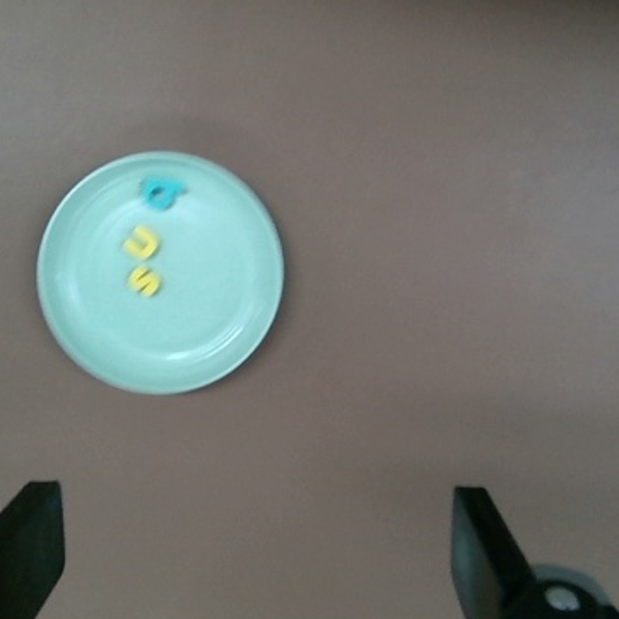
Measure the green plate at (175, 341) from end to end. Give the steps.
True size ≈ 20.0 cm
Opposite edges: (38, 272), (282, 272)
Apparent size = 282 - 38 = 244 px
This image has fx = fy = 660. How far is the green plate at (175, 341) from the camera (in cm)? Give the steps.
Distance = focal length * true size / apparent size = 660 * 20.0 / 244 = 54.1 cm
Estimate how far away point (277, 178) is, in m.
0.571
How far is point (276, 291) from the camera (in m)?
0.554
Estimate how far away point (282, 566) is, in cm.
58.8
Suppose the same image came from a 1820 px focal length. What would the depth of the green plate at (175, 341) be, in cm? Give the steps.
Distance = focal length * true size / apparent size = 1820 * 20.0 / 244 = 149.2 cm
